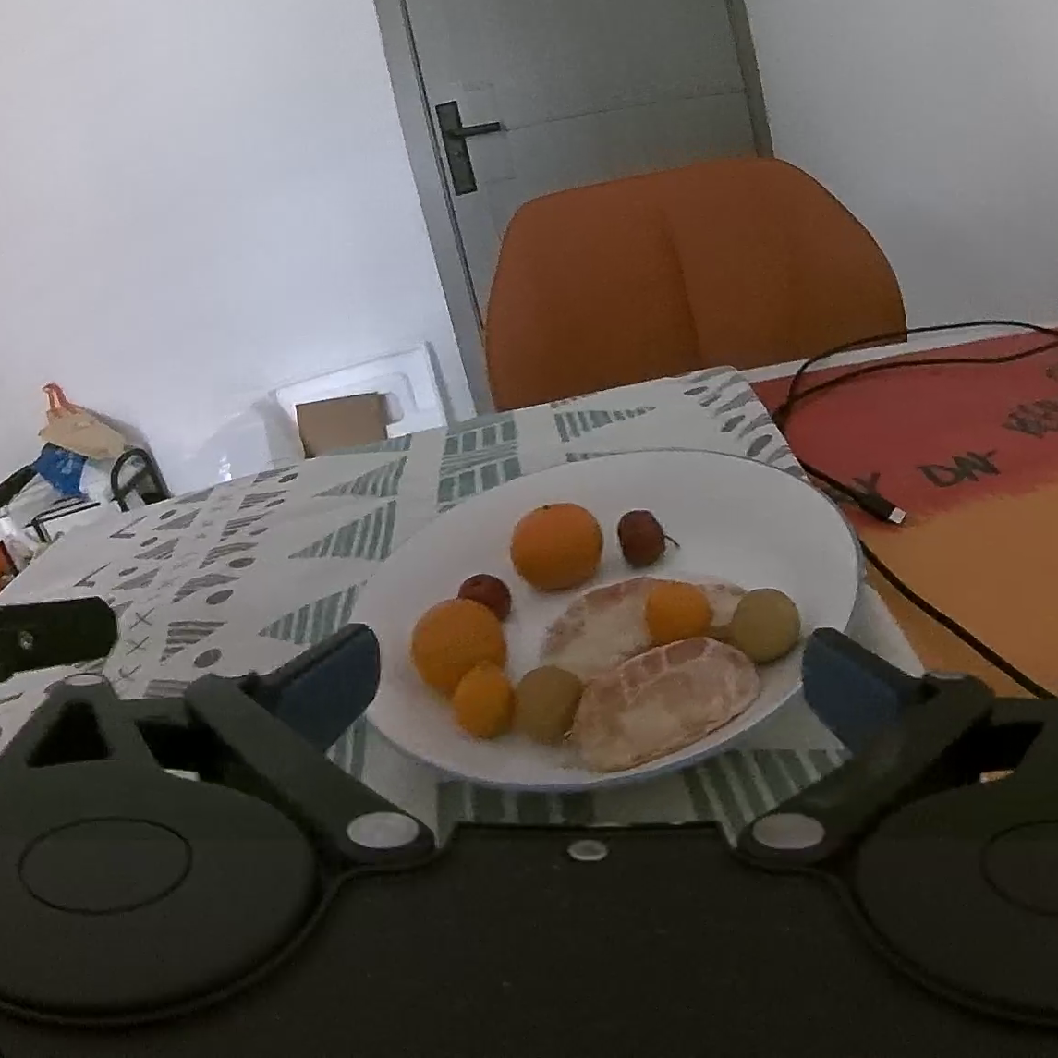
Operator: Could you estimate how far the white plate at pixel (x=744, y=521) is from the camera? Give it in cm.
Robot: The distance from the camera to the white plate at pixel (x=744, y=521) is 30.6 centimeters.
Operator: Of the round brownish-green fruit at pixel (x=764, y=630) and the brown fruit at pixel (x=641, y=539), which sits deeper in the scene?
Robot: Of the round brownish-green fruit at pixel (x=764, y=630) and the brown fruit at pixel (x=641, y=539), the more distant from the viewpoint is the brown fruit.
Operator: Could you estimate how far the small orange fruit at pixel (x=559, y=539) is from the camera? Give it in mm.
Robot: The z-distance from the camera to the small orange fruit at pixel (x=559, y=539) is 308 millimeters.
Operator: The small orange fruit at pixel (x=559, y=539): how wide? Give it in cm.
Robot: To fit around the small orange fruit at pixel (x=559, y=539), the fingers should spread 4.1 centimeters.
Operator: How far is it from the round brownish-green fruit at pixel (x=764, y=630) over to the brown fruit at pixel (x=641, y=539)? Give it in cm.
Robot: distance from the round brownish-green fruit at pixel (x=764, y=630) to the brown fruit at pixel (x=641, y=539) is roughly 9.3 centimeters
